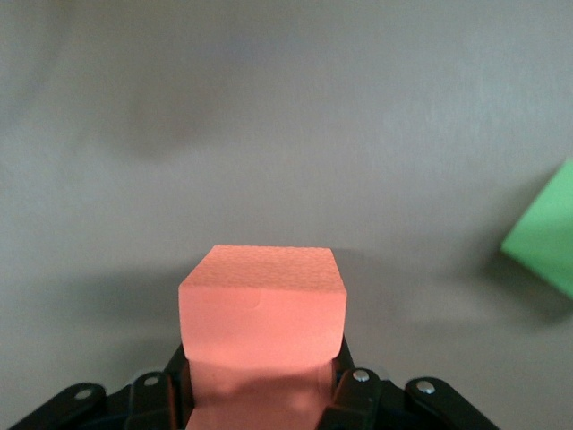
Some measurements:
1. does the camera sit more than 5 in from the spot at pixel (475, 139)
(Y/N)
Y.
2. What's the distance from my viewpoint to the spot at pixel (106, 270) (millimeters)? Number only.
215
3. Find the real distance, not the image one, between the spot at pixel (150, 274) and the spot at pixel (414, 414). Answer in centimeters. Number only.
16.6
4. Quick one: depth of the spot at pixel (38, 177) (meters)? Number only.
0.216
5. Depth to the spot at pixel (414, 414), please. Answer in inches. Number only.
4.0
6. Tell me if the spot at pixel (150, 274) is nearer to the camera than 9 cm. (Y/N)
N.
